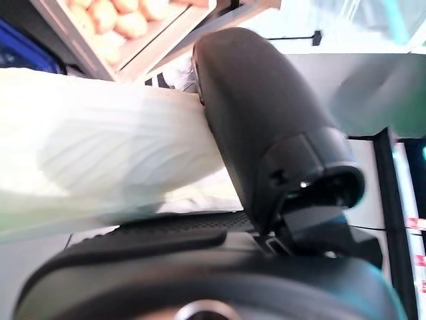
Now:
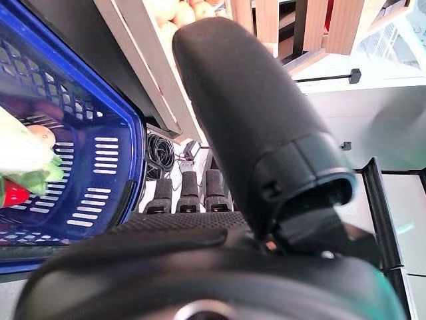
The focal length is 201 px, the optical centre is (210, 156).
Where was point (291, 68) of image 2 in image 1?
[228, 21]
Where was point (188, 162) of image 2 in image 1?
hidden
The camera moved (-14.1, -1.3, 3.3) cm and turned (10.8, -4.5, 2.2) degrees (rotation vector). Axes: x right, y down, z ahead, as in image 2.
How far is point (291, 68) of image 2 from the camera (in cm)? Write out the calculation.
In image 1: (228, 21)
Lens distortion: small
Without the rotation = (228, 21) rotated by (-10.8, 4.5, -2.2) degrees = (237, 69)
Disparity in x = 237 − 291 = -54 px
Pixels from centre = 237 − 210 = 27 px
Depth = (focal length × move right − pixels from centre × move ahead) / disparity = (201 × (-14.1) − 27 × 3.3) / (-54) = (-2834.1 − 89.1) / (-54) = -2923.2 / (-54) = 54.1 cm
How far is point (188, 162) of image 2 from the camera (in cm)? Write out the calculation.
In image 1: hidden, so can't triangulate
Depth ≈ 127.6 cm
